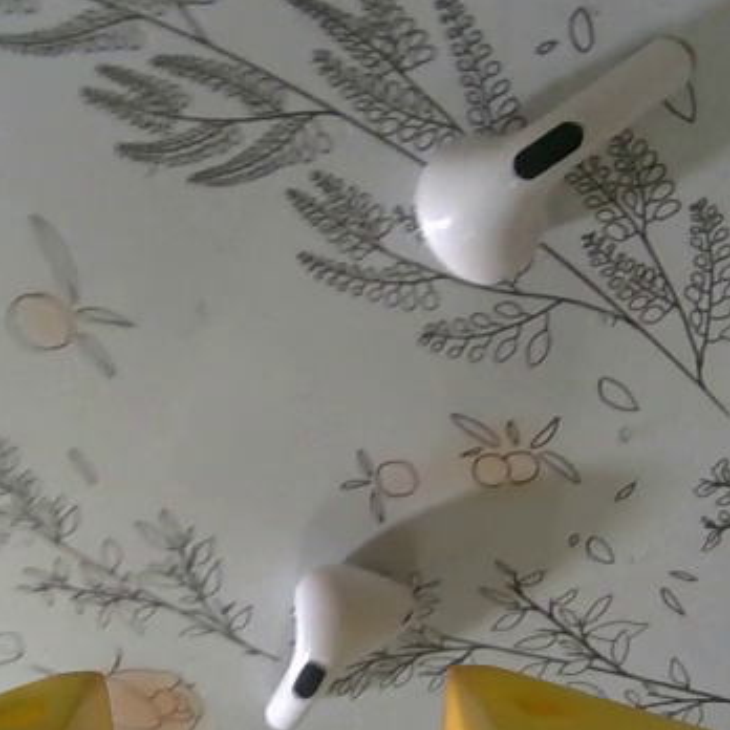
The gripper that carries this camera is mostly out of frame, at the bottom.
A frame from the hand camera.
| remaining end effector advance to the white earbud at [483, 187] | 16 millimetres |
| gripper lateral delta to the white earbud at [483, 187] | 21 millimetres to the right |
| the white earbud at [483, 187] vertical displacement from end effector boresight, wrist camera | 55 millimetres up |
